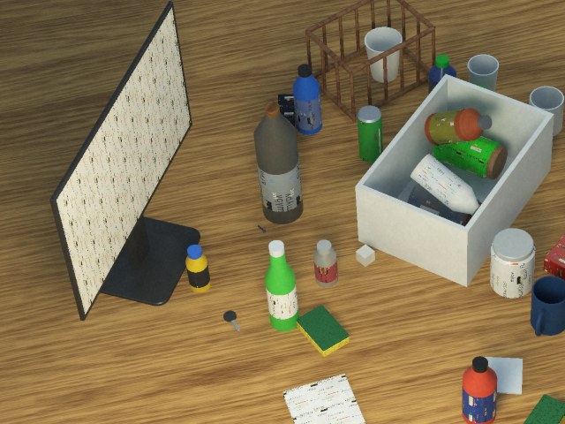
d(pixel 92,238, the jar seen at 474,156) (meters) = 0.88
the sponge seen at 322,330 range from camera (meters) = 3.44
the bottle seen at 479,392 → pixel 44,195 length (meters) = 1.13
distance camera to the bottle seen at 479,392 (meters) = 3.20
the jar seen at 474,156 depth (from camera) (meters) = 3.67
